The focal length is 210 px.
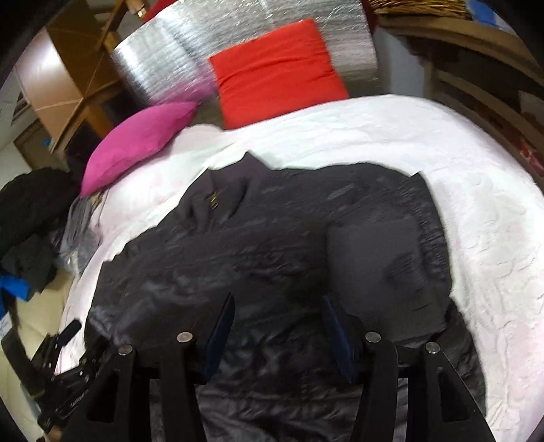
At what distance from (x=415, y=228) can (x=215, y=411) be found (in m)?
0.220

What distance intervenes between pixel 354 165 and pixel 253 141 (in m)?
0.282

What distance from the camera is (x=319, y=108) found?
0.464 m

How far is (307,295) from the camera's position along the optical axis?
15.4 cm

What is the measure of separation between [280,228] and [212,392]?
161 mm

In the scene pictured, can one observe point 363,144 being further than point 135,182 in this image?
No

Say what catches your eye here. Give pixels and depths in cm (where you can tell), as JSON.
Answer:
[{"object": "bedspread", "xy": [478, 211]}, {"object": "jacket", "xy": [258, 246], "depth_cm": 19.5}]

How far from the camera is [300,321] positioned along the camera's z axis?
143mm

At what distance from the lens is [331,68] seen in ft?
1.636

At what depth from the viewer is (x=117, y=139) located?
439mm

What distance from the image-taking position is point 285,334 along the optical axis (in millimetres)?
141

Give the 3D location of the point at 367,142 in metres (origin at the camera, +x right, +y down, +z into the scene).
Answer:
(0.151, -0.128, 0.297)

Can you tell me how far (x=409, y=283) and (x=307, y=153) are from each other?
0.260m

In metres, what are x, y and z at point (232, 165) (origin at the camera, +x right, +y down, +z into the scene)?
(-0.067, -0.097, 0.352)

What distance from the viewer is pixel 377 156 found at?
266 millimetres

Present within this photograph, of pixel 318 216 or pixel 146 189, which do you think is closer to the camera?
pixel 318 216

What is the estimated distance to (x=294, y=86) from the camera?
1.705ft
